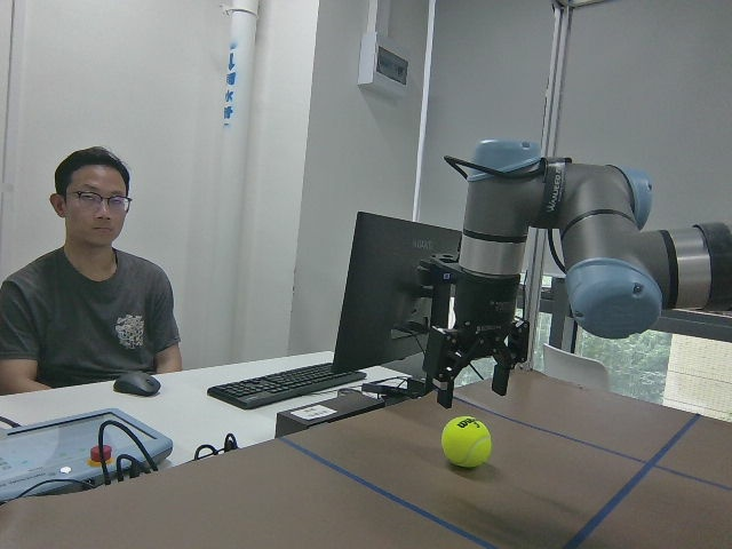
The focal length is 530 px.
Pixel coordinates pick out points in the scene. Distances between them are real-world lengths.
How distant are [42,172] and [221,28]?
1.126m

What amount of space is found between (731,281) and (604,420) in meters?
0.585

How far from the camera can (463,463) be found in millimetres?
707

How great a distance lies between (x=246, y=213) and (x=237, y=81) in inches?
24.71

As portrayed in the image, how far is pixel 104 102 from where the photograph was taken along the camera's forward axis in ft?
7.552

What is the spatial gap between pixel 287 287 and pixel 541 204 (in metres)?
1.916

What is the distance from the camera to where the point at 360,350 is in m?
1.073

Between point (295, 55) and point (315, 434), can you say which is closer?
point (315, 434)

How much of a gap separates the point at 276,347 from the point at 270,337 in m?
0.055

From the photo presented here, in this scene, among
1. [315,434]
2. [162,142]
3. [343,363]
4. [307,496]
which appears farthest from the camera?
[162,142]

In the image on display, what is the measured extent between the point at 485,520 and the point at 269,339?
6.509 ft

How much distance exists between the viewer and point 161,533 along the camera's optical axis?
50.6 centimetres

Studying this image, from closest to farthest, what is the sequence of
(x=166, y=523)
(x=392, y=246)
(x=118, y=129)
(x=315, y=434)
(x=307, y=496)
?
(x=166, y=523) < (x=307, y=496) < (x=315, y=434) < (x=392, y=246) < (x=118, y=129)

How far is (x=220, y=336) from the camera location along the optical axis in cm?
262.5

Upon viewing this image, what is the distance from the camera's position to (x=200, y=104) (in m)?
2.614

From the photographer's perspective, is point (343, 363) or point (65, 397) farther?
point (65, 397)

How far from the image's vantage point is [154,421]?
1039 millimetres

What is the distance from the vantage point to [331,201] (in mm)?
2518

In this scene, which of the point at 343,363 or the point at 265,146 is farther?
the point at 265,146

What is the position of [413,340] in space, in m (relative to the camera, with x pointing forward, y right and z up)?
(1.257, 0.112, -0.151)

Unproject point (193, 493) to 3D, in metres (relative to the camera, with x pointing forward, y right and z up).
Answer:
(0.587, -0.190, -0.240)

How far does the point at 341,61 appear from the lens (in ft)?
8.164

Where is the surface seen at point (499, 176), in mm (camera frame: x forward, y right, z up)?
(581, 146, 110)
